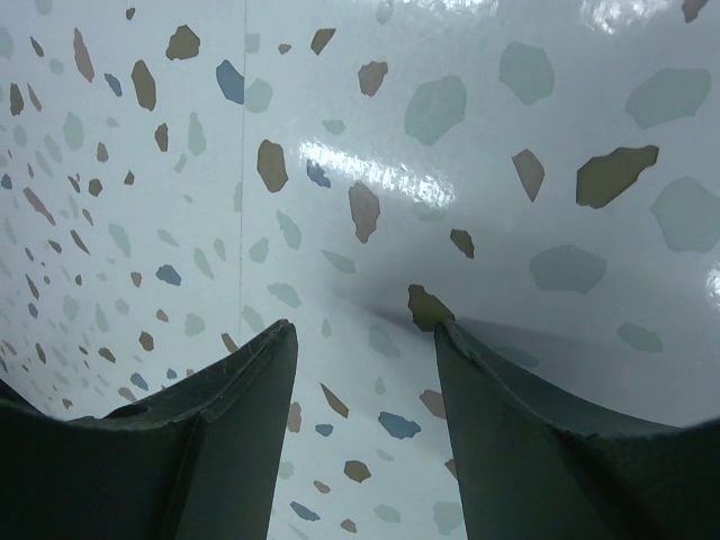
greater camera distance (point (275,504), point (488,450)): point (275,504)
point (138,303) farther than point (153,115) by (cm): 6.2
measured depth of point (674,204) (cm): 10.5
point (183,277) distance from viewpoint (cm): 21.6
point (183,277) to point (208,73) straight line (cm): 9.8
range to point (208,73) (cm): 16.2
